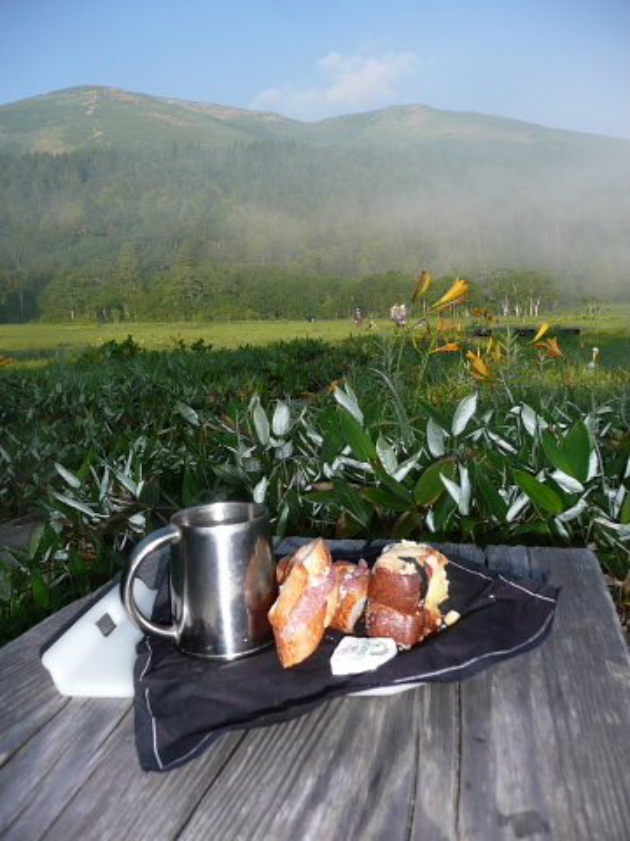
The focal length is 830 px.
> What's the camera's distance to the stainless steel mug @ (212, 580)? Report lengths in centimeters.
48.8cm
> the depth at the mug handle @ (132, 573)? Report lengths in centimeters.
49.0cm
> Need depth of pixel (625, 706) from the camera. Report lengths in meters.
0.446m
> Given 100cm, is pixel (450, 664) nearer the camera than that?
yes
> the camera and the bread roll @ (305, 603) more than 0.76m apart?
no
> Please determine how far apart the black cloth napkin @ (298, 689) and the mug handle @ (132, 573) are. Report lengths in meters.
0.120m
